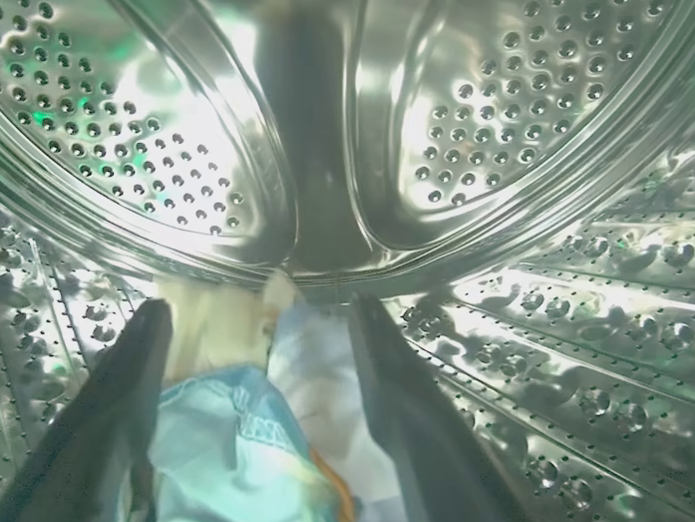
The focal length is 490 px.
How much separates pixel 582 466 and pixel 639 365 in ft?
0.171

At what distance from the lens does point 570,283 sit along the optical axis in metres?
0.284

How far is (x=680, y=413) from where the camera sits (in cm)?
22.0

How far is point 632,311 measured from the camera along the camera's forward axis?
25.7 cm

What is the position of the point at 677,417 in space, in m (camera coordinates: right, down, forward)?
(0.132, 0.063, 0.220)

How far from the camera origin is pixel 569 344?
0.884 feet

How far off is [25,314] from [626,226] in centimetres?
32.4

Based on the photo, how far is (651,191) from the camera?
26.7cm

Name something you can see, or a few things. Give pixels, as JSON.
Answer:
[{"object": "pale blue garment", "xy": [222, 474]}]

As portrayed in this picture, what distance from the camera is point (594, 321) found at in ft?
0.874

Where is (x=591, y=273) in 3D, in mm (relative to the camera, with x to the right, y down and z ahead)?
(126, 6, 279)

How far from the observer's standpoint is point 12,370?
0.232 meters

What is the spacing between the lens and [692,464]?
0.678ft
